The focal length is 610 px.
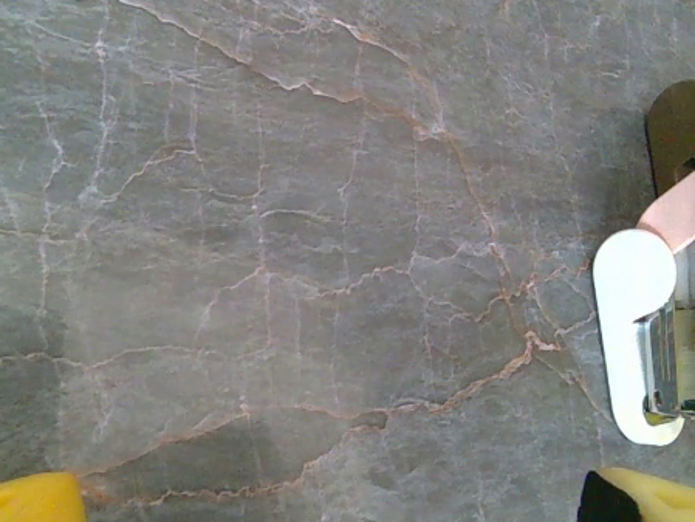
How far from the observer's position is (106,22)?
12.8cm

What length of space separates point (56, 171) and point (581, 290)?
152 millimetres

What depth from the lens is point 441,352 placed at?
0.526 feet

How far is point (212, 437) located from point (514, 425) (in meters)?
0.087

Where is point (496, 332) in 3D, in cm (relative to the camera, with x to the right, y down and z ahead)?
(4.1, 2.0, 17.1)

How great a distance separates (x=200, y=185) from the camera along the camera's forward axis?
133 millimetres

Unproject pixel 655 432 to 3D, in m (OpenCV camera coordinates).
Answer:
(0.097, 0.054, 0.193)

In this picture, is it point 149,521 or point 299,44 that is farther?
point 299,44

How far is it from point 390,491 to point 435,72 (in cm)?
11.4

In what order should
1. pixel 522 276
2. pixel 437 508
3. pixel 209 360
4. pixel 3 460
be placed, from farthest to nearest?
pixel 522 276
pixel 437 508
pixel 209 360
pixel 3 460

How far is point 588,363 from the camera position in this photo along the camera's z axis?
0.189 m

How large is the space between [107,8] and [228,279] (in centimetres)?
6.3

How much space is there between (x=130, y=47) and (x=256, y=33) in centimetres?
3.1

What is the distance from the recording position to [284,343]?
0.137 meters

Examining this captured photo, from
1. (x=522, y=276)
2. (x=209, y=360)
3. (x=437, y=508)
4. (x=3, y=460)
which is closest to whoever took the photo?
(x=3, y=460)

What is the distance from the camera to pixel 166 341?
0.124 m

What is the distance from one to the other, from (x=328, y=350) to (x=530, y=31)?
127 millimetres

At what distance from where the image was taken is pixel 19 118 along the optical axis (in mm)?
116

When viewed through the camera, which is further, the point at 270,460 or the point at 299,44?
the point at 299,44

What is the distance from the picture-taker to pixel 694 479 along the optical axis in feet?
0.680

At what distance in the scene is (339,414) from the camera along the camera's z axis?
14.2 centimetres

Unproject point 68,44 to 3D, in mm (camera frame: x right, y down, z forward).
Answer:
(-57, -44, 123)

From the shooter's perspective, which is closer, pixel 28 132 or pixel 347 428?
pixel 28 132
